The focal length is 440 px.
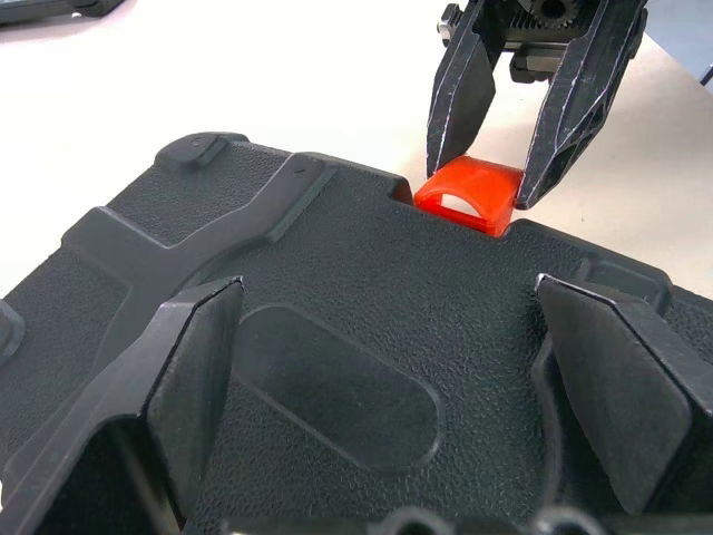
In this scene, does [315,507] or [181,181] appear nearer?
[315,507]

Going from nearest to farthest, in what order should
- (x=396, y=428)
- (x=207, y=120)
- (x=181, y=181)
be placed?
(x=396, y=428), (x=181, y=181), (x=207, y=120)

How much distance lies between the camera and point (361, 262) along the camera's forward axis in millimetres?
125

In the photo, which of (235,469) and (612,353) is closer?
(612,353)

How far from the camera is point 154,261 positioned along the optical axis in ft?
0.46

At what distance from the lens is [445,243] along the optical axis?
123 mm

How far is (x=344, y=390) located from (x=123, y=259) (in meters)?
0.09

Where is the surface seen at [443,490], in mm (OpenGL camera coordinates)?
(17, -45, -87)

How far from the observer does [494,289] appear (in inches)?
4.42

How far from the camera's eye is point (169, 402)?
0.06 meters

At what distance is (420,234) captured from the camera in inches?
4.99

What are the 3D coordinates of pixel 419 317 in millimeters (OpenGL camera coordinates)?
(16, -12, -112)

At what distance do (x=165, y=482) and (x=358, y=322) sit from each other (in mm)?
60

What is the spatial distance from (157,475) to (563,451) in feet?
0.24

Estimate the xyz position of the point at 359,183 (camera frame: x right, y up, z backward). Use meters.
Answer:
(0.001, 0.027, -0.143)

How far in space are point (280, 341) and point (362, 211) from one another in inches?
1.88

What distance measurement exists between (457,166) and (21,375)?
0.475 feet

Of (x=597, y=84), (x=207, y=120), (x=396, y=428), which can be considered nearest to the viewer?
(x=396, y=428)

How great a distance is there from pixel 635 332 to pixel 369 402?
0.183 ft

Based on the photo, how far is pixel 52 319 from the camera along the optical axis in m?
0.14

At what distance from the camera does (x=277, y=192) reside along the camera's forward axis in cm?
14.8

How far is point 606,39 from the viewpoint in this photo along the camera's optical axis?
123 mm

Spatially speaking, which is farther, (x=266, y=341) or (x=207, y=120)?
(x=207, y=120)
